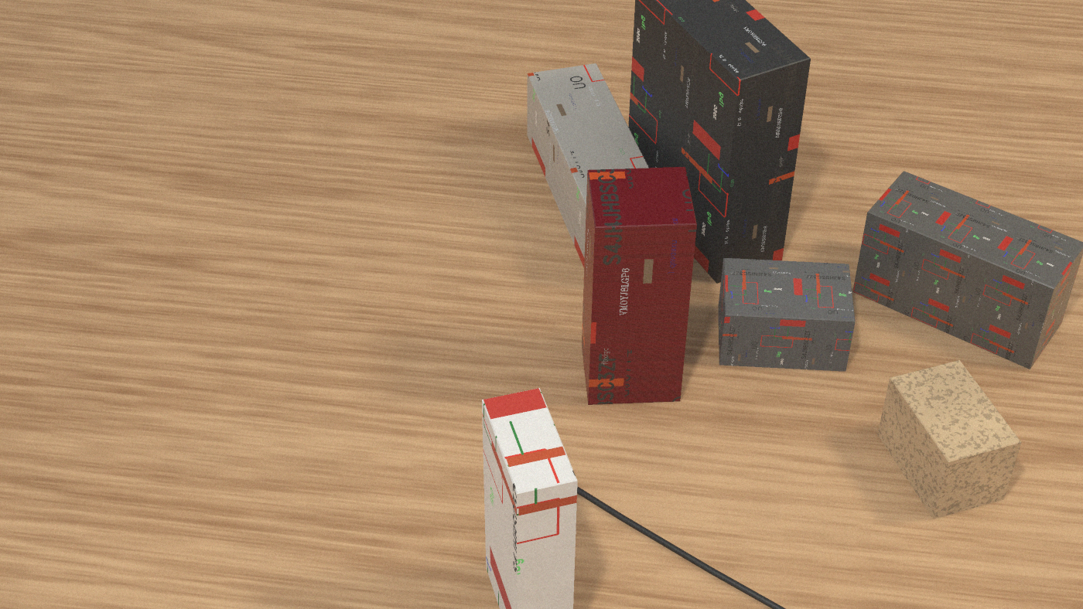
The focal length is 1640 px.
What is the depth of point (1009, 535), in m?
1.185
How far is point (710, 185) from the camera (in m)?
1.334
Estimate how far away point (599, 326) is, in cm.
121.9
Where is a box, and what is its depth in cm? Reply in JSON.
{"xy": [948, 439], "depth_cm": 116.7}
